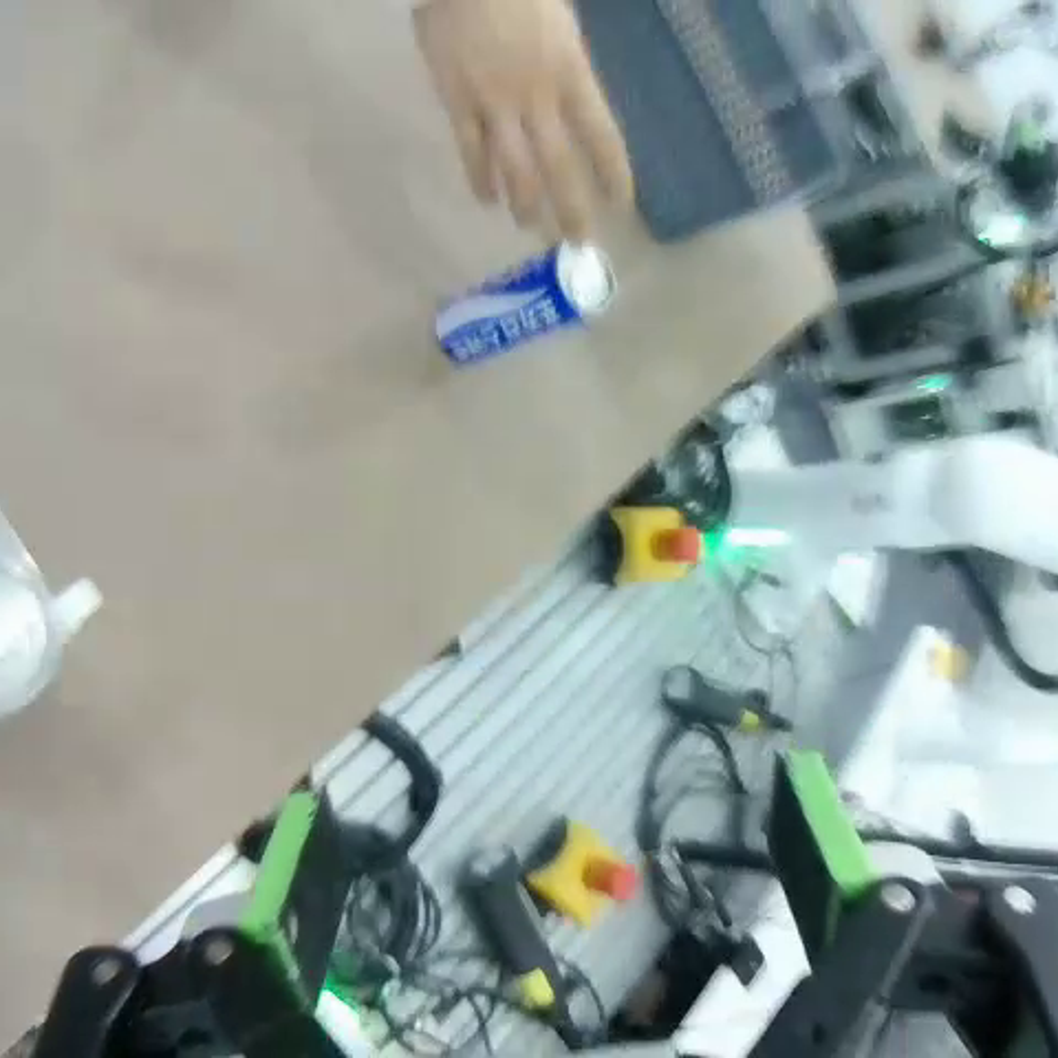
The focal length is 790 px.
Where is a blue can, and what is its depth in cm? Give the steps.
Pixel: (525, 307)
Endpoints: (507, 272), (542, 337)
Size in pixels = √((542 - 507)² + (337 - 272)²) = 74 px
Real size ≈ 4.9 cm
Distance from the camera = focal length · real size / size in pixels = 790 · 4.9 / 74 = 52.3 cm
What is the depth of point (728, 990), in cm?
80.5
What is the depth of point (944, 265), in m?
2.24
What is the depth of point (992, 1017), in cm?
8.4
